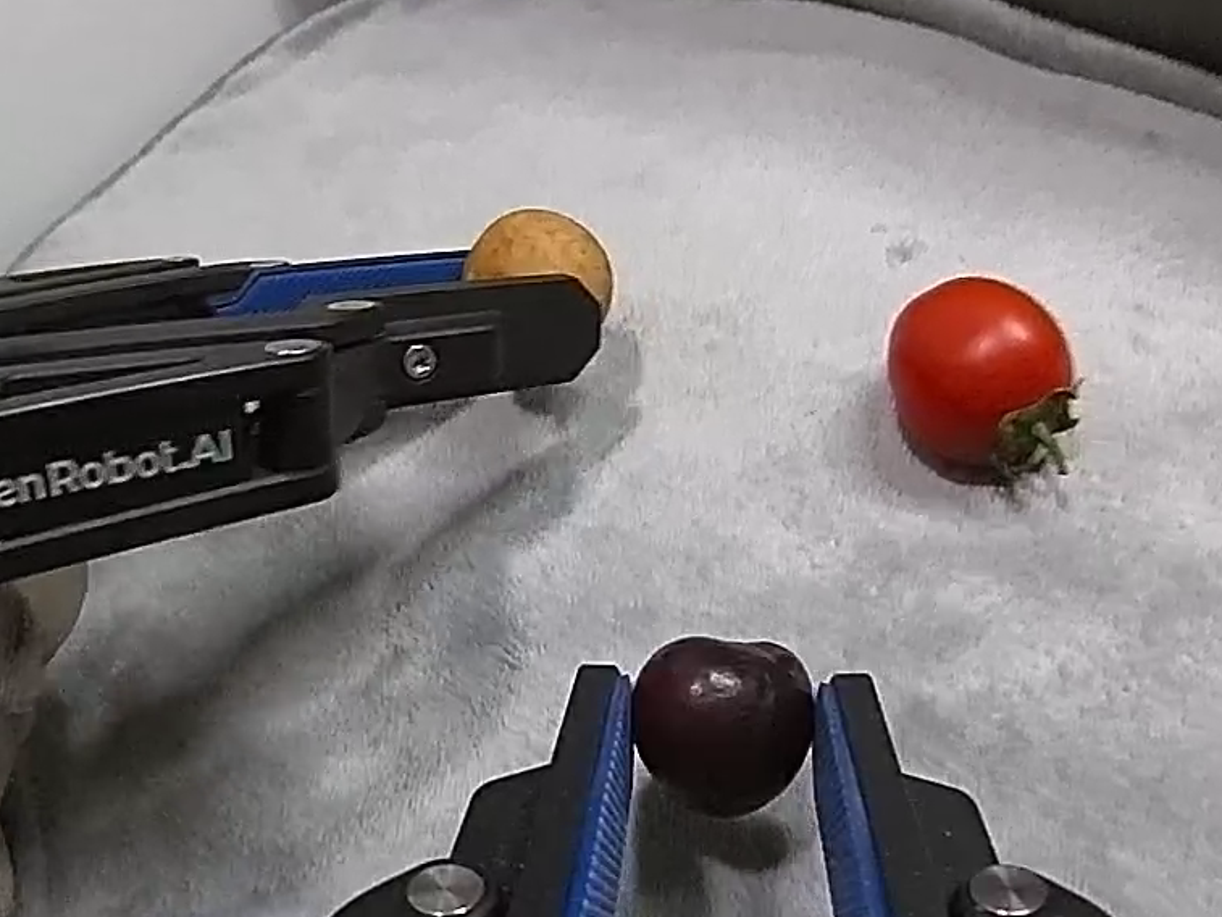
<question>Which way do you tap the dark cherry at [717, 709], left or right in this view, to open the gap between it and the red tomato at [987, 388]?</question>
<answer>Left</answer>
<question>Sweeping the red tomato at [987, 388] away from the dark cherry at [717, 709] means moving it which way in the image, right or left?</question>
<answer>Right</answer>
